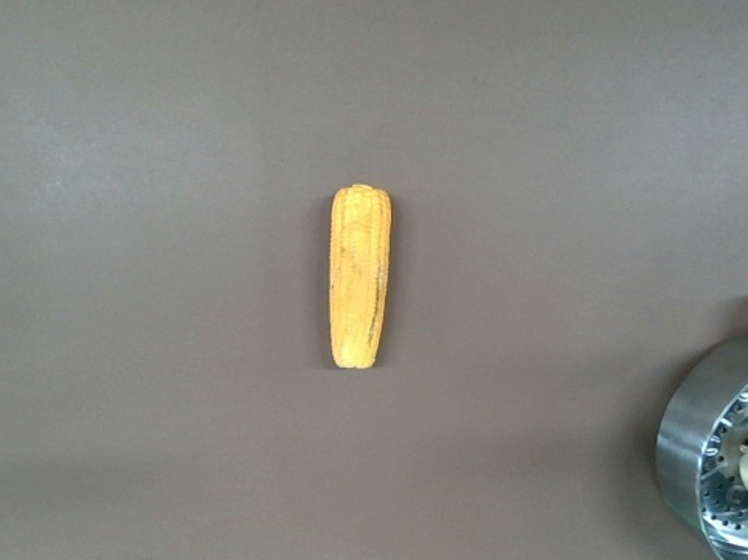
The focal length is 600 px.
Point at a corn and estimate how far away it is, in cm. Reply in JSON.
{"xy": [360, 207], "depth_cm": 48.8}
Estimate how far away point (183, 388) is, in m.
0.565
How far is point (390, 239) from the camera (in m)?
0.538
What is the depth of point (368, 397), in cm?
56.9
